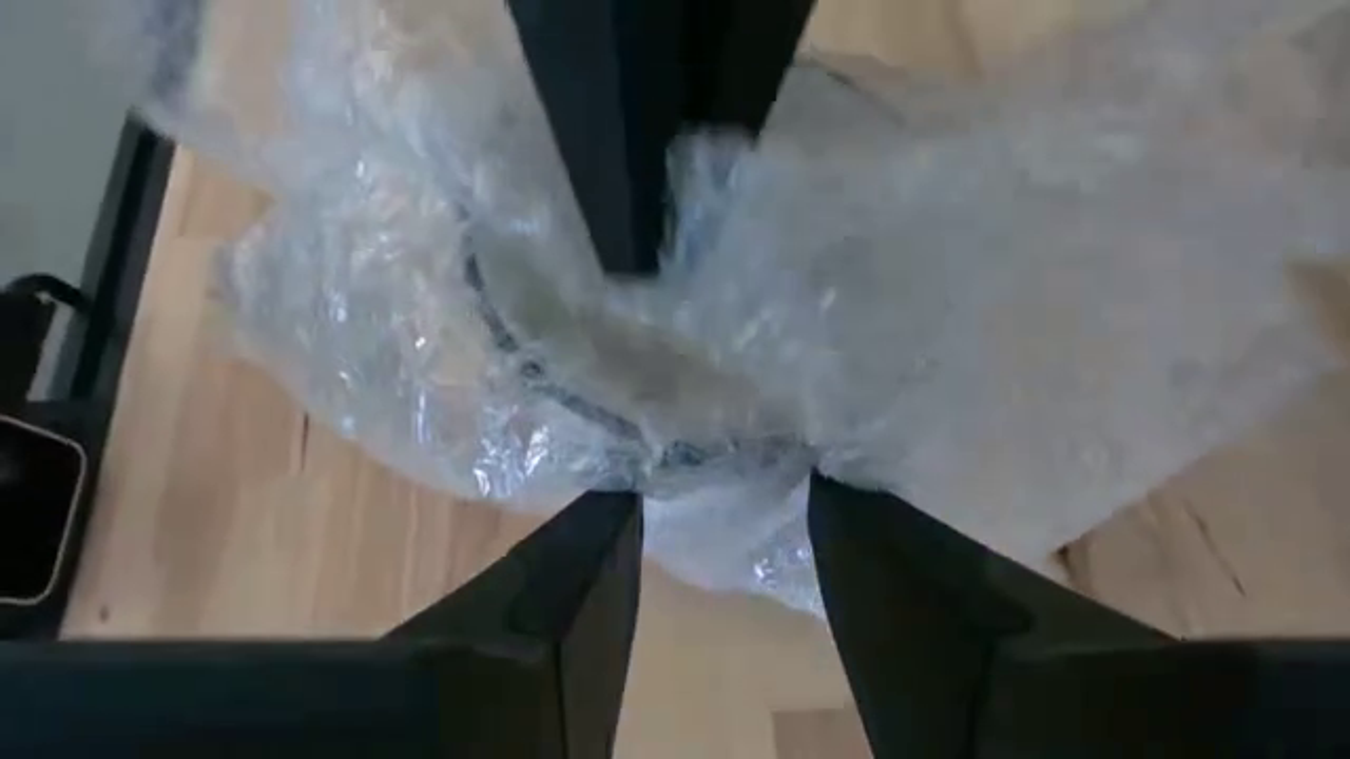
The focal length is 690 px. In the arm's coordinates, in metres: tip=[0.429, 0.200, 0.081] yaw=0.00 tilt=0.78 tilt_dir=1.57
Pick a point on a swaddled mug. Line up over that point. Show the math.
Swaddled mug: pixel (593, 340)
Spot straight below the gripper: (742, 499)
Error right in the image ≈ -0.022 m
Error up in the image ≈ 0.018 m
Image right, in the arm's axes = (cos(yaw), sin(yaw)) = (cos(0.00), sin(0.00)) = (1.000, 0.000)
Image up, in the arm's axes = (-sin(yaw), cos(yaw)) = (0.000, 1.000)
Move = error right × image right + error up × image up = -0.022 × (1.000, 0.000) + 0.018 × (0.000, 1.000) = (-0.022, 0.018) m
Goal = tip + move = (0.429, 0.200) + (-0.022, 0.018) = (0.407, 0.218) m
Length of the move = √((-0.022)² + 0.018²) = 0.028 m
Lined up before moving (within 0.02 m)? 0.028 ≥ 0.02, so no
